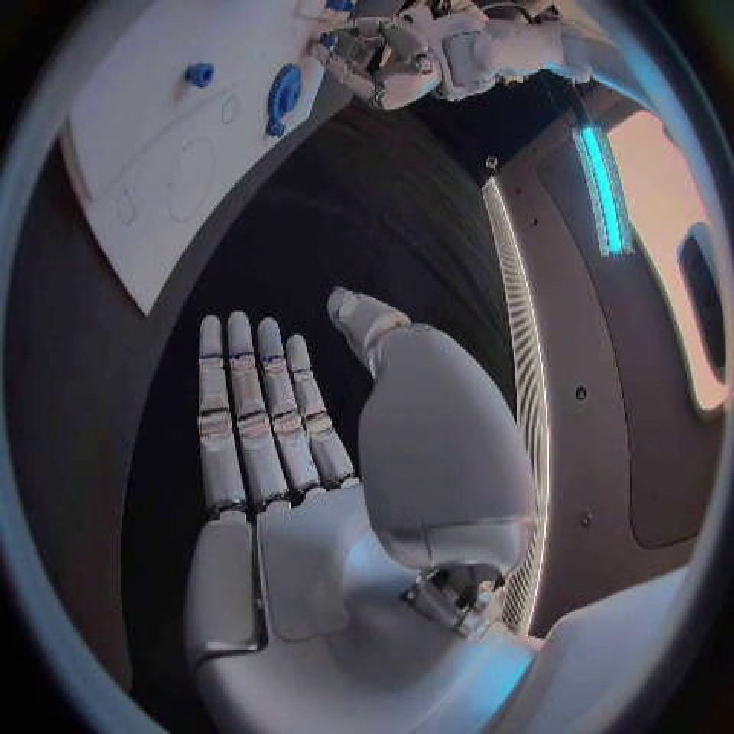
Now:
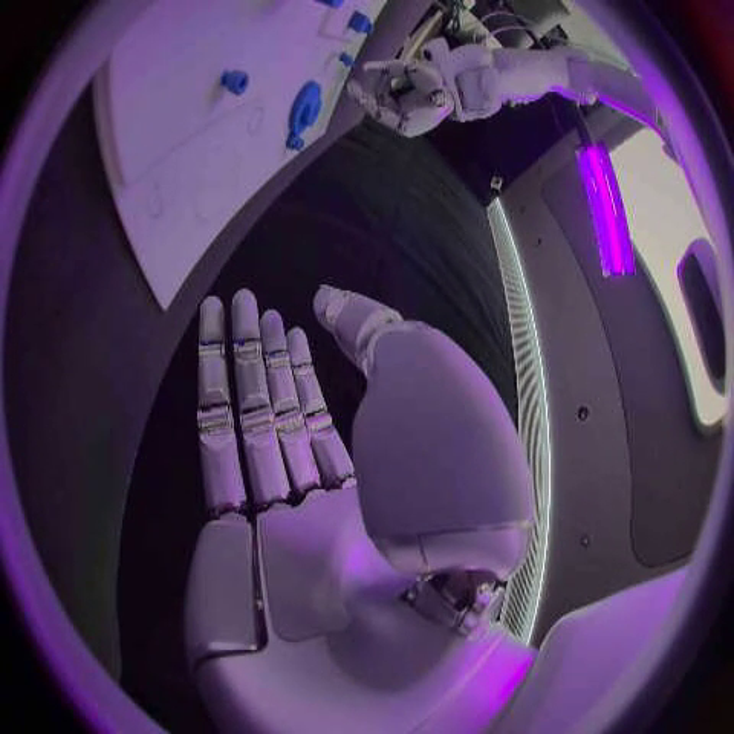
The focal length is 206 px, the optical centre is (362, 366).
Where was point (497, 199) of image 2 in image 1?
[493, 179]
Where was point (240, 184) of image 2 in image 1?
[217, 178]
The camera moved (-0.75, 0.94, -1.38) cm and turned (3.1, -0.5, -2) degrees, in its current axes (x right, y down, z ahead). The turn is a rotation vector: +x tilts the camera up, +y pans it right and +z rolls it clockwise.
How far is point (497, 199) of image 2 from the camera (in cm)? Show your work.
In image 1: (493, 179)
Lens distortion: too large to triangulate
Depth ~ 208.5 cm
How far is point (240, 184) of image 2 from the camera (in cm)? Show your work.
In image 1: (217, 178)
Lens distortion: too large to triangulate
Depth ~ 16.6 cm
